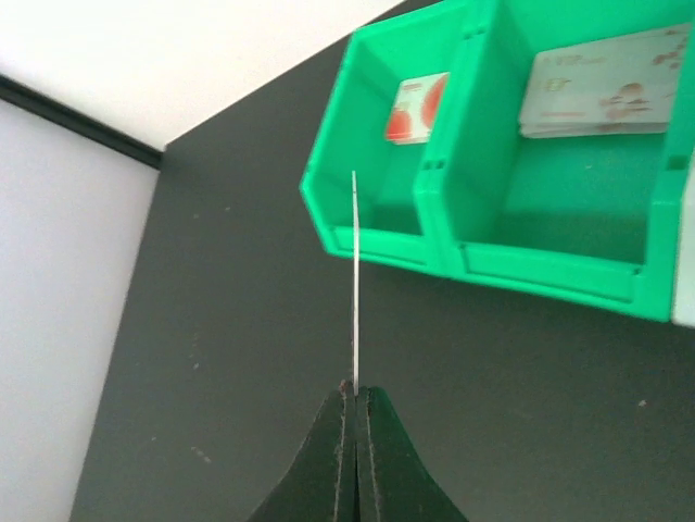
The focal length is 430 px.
1. A crop window starts centred on the image; to move it farther from the pale card seen at (602, 92), should it slide right or left?
Left.
2. If someone looks at a mirrored copy of this photo, which side, right or left, should they search for the pale card seen at (602, 92)?
Left.
3. If the green bin seen at (478, 256) were nudged toward the picture's centre line, which way would it travel, left or right?
Left.
